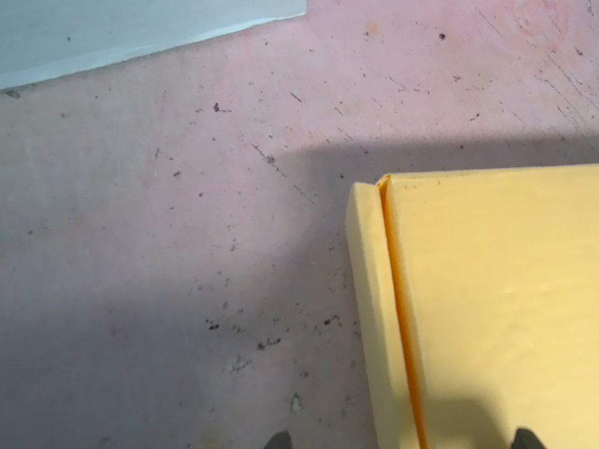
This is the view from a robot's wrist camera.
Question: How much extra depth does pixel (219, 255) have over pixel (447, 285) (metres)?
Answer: 0.047

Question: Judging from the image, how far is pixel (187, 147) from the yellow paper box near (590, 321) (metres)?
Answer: 0.142

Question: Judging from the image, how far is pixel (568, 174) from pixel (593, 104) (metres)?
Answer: 0.091

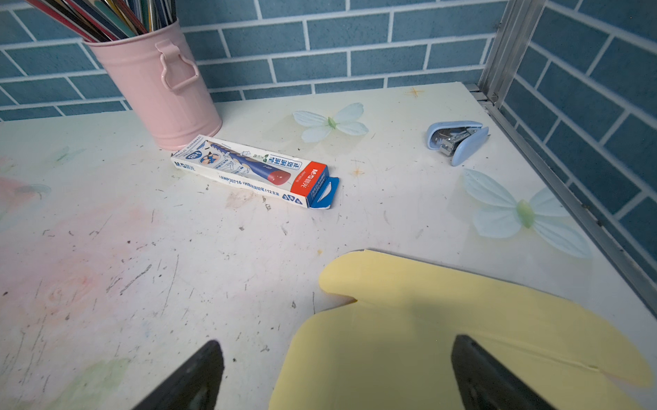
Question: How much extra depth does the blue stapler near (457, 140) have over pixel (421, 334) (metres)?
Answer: 0.104

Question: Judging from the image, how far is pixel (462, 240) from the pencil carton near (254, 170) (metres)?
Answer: 0.212

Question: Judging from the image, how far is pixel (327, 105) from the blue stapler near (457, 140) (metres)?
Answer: 0.200

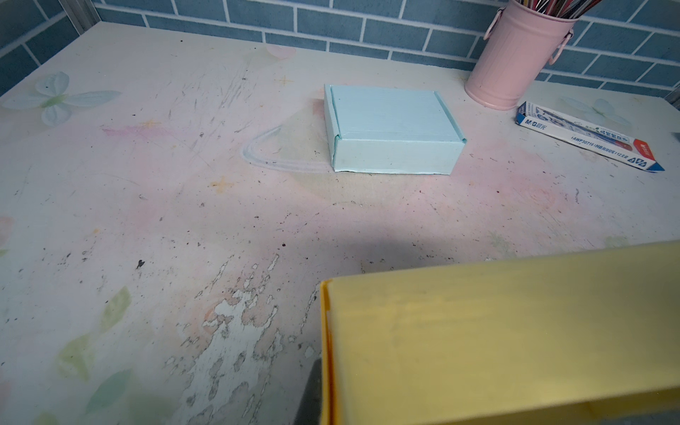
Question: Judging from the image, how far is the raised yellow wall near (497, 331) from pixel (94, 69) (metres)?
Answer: 0.545

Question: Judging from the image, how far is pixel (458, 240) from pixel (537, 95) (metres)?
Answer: 0.406

